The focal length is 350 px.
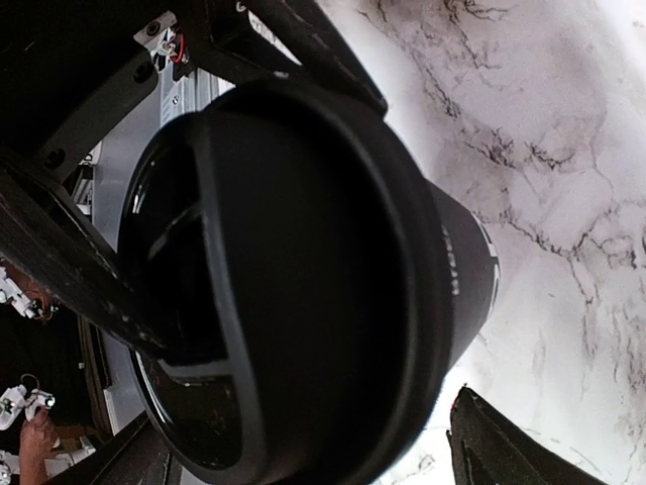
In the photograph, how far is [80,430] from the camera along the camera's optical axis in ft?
2.352

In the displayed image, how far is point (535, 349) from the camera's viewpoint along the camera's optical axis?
4.61 inches

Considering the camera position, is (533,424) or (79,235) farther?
(533,424)

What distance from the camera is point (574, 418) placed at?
0.333 ft

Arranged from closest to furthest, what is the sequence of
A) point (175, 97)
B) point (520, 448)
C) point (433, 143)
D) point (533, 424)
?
point (520, 448), point (533, 424), point (433, 143), point (175, 97)

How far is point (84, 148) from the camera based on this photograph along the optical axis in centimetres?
9.7

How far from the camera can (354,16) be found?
183 millimetres

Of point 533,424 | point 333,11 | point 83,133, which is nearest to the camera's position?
point 83,133

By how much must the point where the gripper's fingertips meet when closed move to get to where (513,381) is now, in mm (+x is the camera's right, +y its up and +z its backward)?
(82, -7, -28)

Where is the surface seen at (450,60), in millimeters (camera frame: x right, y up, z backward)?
(65, 87, -144)

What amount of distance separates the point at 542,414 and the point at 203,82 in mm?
362

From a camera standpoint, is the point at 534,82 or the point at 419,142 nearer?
the point at 534,82

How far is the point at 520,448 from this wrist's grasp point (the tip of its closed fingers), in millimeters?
57

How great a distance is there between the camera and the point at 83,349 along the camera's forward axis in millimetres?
764

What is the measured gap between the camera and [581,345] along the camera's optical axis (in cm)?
10.4

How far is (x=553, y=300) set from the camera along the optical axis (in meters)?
0.114

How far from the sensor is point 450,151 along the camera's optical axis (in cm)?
14.6

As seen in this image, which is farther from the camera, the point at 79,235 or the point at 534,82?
the point at 534,82

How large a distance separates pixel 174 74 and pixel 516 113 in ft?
1.163

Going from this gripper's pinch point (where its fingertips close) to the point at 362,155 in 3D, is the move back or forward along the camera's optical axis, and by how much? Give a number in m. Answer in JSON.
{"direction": "back", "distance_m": 0.041}

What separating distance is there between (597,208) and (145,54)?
0.169 meters

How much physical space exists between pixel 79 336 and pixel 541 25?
3.501ft

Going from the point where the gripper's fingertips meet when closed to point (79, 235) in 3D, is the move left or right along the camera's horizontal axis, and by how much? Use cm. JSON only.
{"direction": "left", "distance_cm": 6.3}

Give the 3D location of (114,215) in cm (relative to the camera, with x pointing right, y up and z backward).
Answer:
(-31.8, 3.9, -49.0)

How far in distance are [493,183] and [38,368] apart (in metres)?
0.990

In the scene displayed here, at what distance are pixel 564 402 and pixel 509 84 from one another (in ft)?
0.448

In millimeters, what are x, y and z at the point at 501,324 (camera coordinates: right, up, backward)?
(77, -35, -128)
